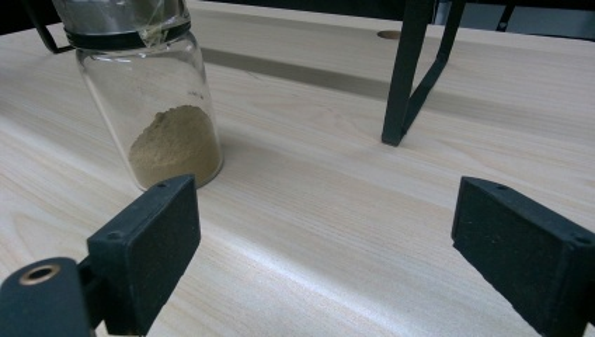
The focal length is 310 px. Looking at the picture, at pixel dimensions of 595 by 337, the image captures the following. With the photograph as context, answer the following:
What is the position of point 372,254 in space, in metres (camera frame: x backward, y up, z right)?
(-0.168, -0.048, 0.042)

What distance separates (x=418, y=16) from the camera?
0.627ft

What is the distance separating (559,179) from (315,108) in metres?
0.202

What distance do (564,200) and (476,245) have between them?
0.541 feet

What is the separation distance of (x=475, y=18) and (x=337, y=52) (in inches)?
61.75

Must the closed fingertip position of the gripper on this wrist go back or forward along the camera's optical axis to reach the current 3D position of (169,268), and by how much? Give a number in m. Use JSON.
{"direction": "back", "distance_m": 0.040}

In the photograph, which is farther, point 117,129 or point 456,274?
point 117,129

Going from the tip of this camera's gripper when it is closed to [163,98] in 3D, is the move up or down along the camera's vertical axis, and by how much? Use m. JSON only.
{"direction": "up", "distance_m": 0.047}

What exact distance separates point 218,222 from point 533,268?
15.8 centimetres

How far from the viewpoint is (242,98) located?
0.325 m

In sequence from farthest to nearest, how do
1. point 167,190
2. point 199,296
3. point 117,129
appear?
point 117,129 > point 199,296 > point 167,190

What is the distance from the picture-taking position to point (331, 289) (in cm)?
15.2

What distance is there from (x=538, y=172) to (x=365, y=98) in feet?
0.532

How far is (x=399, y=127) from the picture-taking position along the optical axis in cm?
24.1

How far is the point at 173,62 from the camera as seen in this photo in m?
0.172

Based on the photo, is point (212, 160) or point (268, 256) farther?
point (212, 160)

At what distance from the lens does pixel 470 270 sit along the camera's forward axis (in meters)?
0.159

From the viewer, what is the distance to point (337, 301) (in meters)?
0.148

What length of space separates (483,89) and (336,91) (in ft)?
0.534

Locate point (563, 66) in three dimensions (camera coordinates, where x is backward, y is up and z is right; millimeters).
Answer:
(-382, 128, 336)

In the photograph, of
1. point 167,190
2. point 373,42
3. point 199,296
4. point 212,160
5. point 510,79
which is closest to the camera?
point 167,190

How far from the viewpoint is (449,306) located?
144mm

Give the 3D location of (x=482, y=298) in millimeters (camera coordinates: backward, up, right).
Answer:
(-147, -63, 90)

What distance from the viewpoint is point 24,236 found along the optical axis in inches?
7.21

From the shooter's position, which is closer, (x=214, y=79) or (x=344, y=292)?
(x=344, y=292)

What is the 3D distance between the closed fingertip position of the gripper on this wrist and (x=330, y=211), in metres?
0.086

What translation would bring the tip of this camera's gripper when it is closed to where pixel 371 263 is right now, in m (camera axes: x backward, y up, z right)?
(-0.051, -0.044, 0.031)
